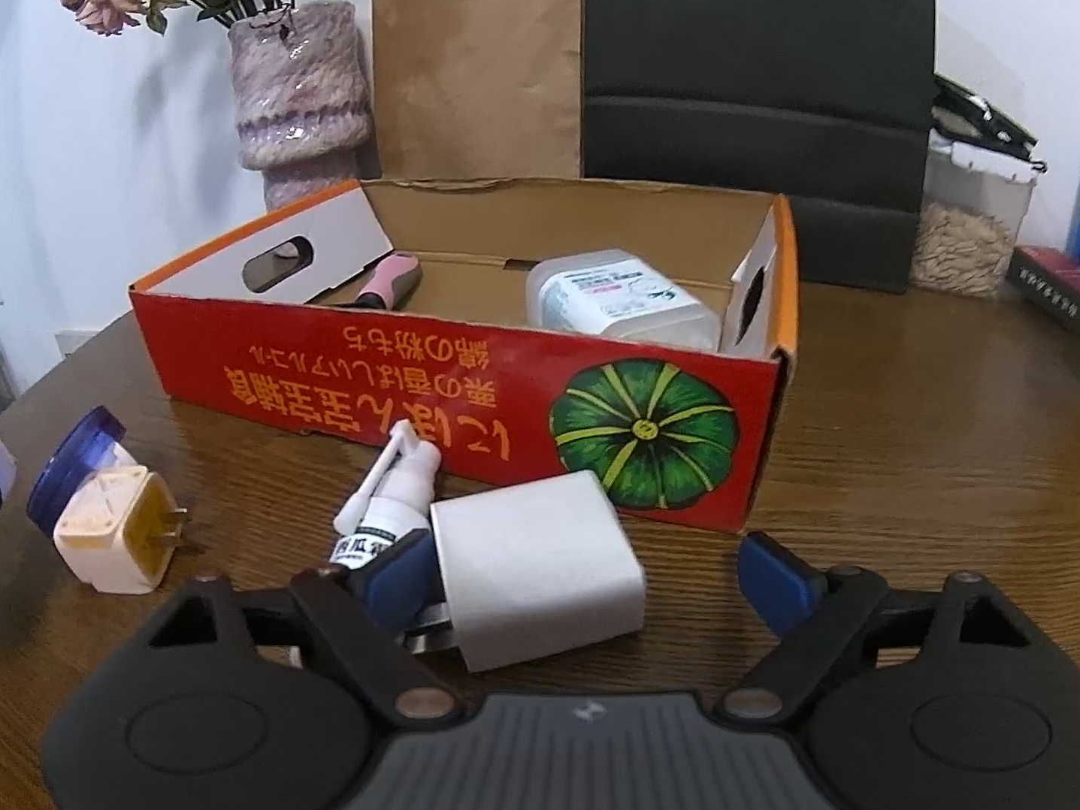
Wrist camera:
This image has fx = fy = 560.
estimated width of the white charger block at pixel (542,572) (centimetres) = 4.9
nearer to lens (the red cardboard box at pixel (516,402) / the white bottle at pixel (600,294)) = red cardboard box
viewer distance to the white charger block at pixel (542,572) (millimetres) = 136
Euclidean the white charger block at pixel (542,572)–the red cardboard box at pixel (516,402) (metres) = 0.059
